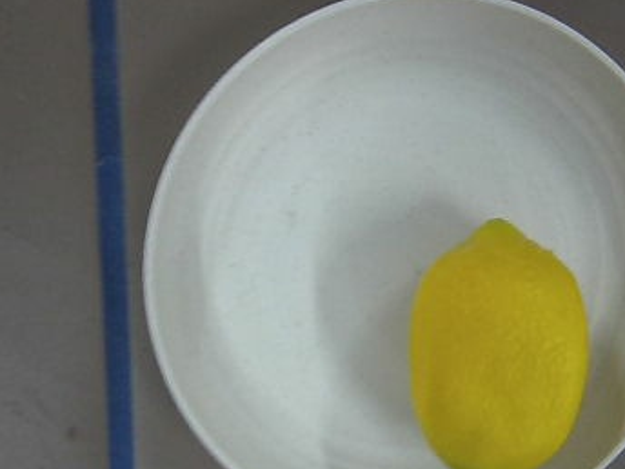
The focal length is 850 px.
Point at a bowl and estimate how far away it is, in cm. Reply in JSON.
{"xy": [407, 117], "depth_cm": 31.5}
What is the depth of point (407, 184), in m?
0.319
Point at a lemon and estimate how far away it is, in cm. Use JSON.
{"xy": [500, 346], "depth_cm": 27.1}
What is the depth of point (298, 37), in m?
0.290
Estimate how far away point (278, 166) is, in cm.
31.4
